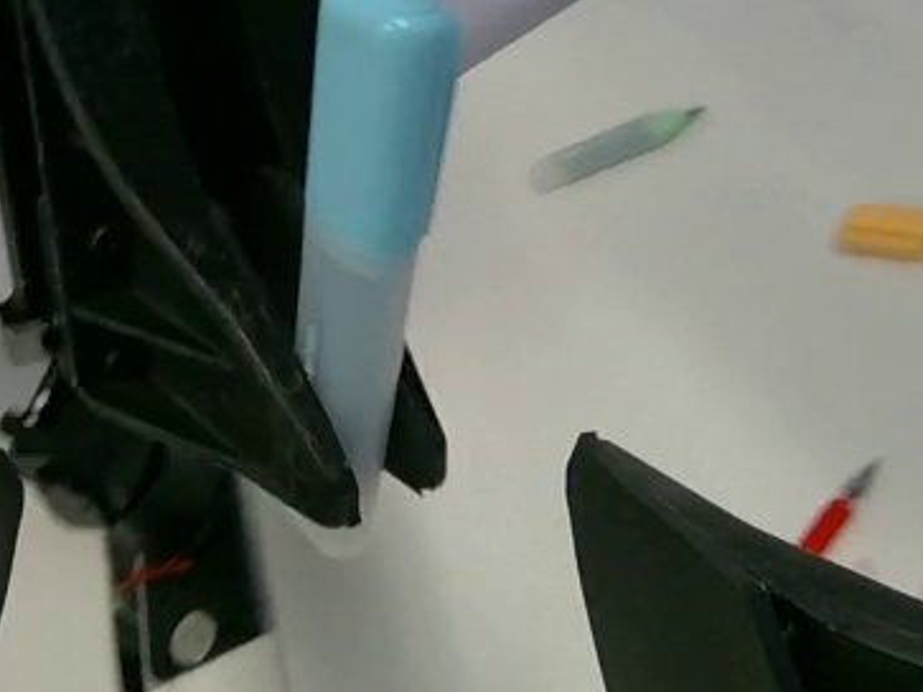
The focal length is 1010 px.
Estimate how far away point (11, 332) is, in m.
0.23
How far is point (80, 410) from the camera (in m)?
0.52
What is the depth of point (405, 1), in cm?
14.7
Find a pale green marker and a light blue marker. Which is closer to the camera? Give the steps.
Pale green marker: pixel (647, 133), depth ≈ 59.5 cm
Light blue marker: pixel (387, 39), depth ≈ 14.4 cm
Depths: 14.4 < 59.5
Closer: light blue marker
